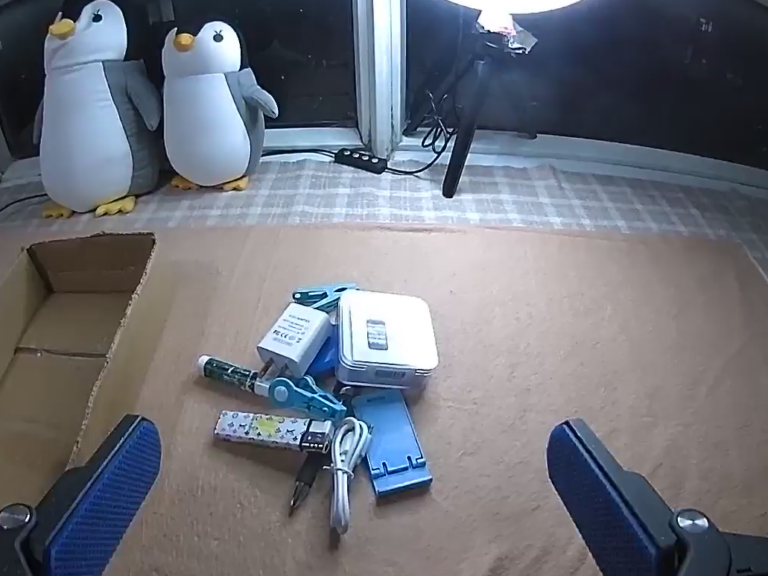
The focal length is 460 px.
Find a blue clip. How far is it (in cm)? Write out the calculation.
Pixel: (302, 393)
Endpoints: (269, 385), (340, 402)
Apparent size = √((340 - 269)² + (402 - 385)²) = 73 px
Real size ≈ 4.9 cm
Distance = focal length · real size / apparent size = 460 · 4.9 / 73 = 30.9 cm
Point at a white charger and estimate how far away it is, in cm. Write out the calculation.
Pixel: (302, 329)
Endpoints: (277, 366), (313, 308)
Apparent size = √((313 - 277)² + (366 - 308)²) = 68 px
Real size ≈ 5.0 cm
Distance = focal length · real size / apparent size = 460 · 5.0 / 68 = 33.8 cm
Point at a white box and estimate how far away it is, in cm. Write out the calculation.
Pixel: (384, 333)
Endpoints: (338, 337), (435, 342)
Apparent size = √((435 - 338)² + (342 - 337)²) = 97 px
Real size ≈ 7.0 cm
Distance = focal length · real size / apparent size = 460 · 7.0 / 97 = 33.2 cm
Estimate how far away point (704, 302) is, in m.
0.370
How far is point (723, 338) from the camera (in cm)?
33.5
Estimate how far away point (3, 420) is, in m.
0.299
